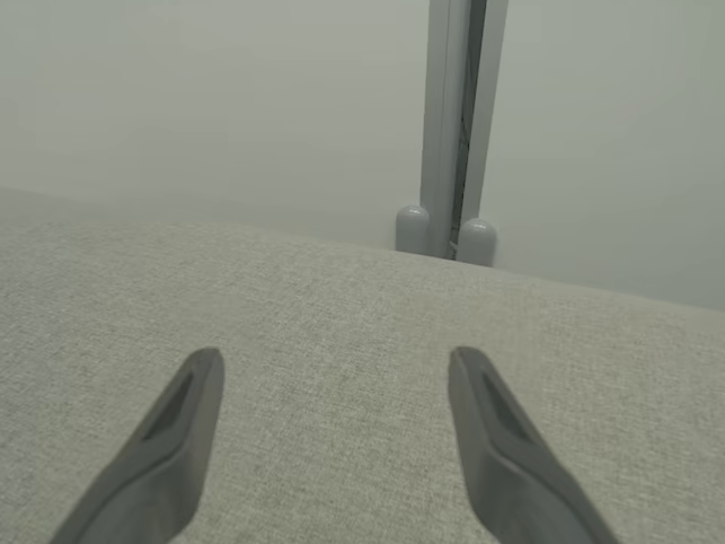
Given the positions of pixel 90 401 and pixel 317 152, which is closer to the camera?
pixel 90 401

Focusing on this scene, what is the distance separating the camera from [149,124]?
71.4 cm

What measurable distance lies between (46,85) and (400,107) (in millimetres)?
494

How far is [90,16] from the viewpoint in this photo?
66.1cm

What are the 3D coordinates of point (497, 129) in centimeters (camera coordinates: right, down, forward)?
(13.0, -13.8, 56.2)

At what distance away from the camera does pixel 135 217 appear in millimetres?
379

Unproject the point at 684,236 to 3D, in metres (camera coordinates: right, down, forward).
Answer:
(0.303, -0.033, 0.547)

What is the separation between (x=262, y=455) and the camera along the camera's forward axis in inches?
7.20

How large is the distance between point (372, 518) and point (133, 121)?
68.7cm

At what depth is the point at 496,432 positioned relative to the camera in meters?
0.087

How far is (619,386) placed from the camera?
0.732 feet

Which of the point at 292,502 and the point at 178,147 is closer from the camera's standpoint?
the point at 292,502

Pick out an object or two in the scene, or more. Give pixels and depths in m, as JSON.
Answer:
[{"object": "grey post", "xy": [452, 85], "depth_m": 0.568}]

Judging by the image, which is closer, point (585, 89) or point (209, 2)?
point (585, 89)

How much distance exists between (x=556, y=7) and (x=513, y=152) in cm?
13.1

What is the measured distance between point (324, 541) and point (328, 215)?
1.826 ft

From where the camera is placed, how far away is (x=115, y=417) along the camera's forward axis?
196 millimetres

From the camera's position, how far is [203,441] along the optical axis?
3.41 inches
